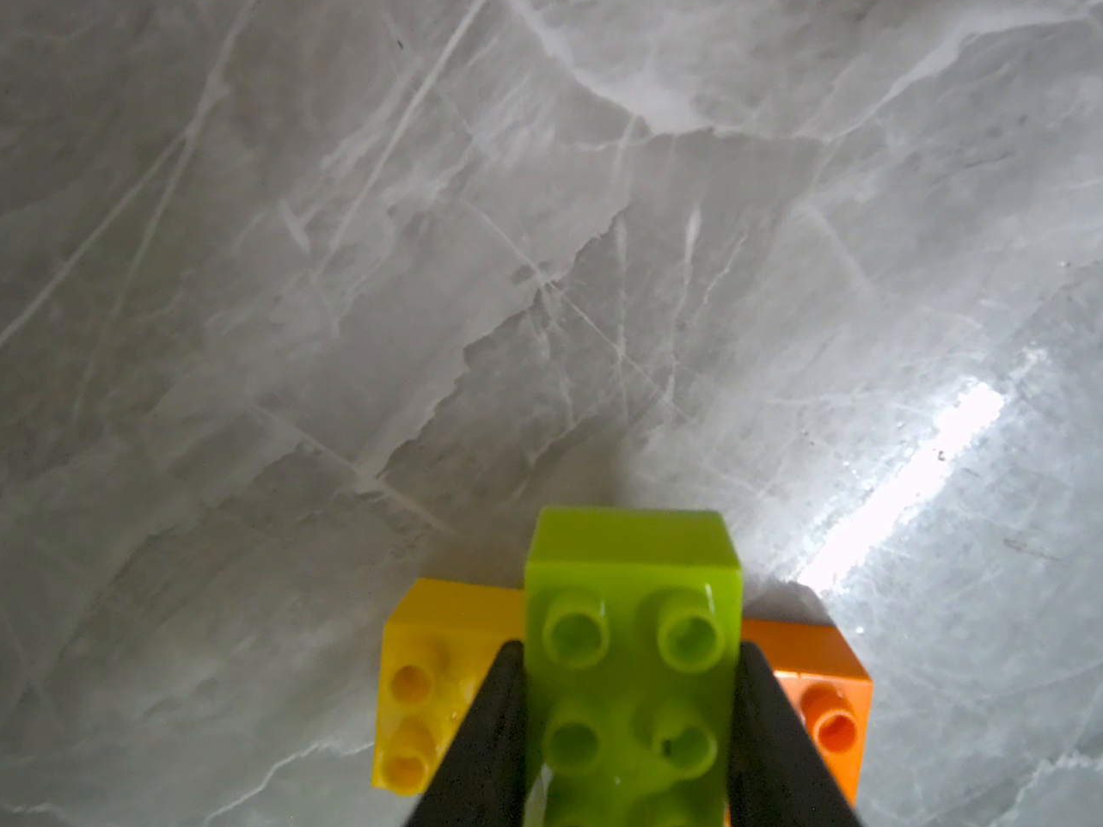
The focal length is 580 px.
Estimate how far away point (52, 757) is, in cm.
13.3
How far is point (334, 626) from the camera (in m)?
0.13
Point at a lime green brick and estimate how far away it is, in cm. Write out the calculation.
Pixel: (632, 577)
Edges: (529, 690), (732, 690)
Apparent size = 732 - 529 = 203 px
Actual size ≈ 3.0 cm
Distance = focal length × actual size / apparent size = 580 × 3.0 / 203 = 8.6 cm
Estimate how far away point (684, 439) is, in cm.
12.9
